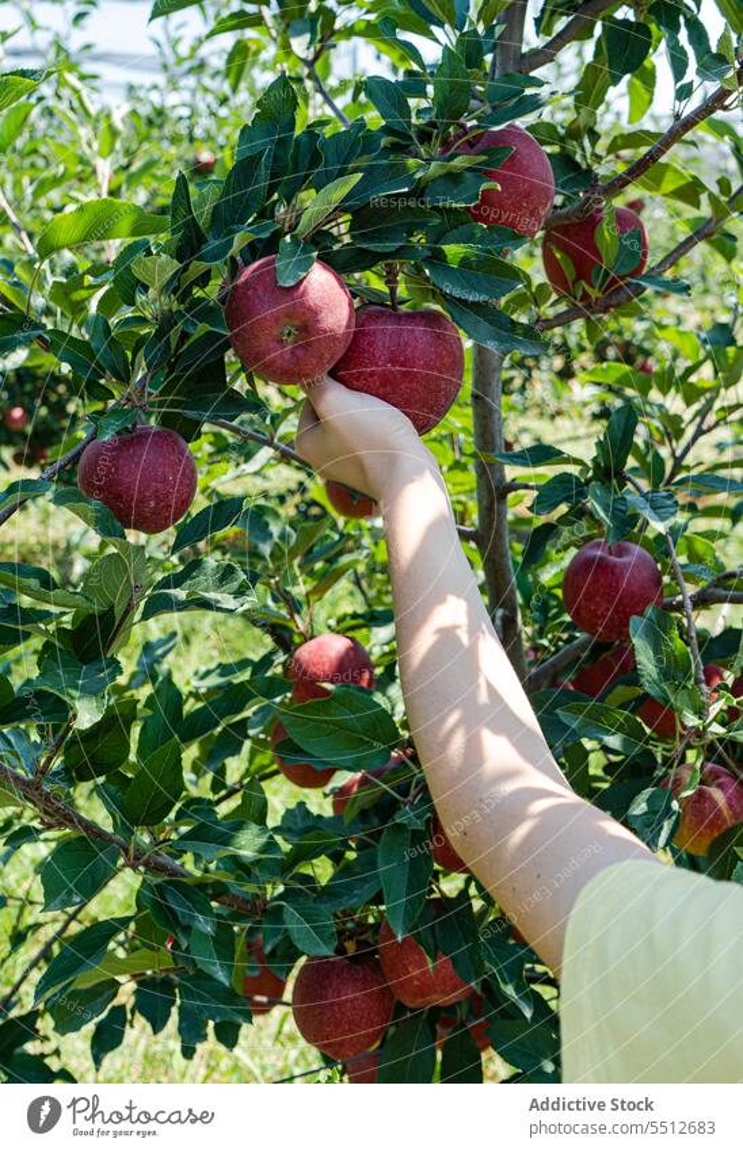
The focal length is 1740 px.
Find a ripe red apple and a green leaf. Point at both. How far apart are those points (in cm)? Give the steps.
Ripe red apple: at (289, 321), depth ≈ 108.0 cm
Green leaf: at (98, 225), depth ≈ 114.0 cm
Offset across the image ≈ 14.7 cm
Depth offset = 114.0 − 108.0 = 6.0 cm
Straight-line distance = √(offset across the image² + depth offset²) = √(14.7² + 6.0²) = 15.9 cm
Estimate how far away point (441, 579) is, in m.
1.043
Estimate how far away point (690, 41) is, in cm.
136.7
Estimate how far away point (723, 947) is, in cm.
84.9
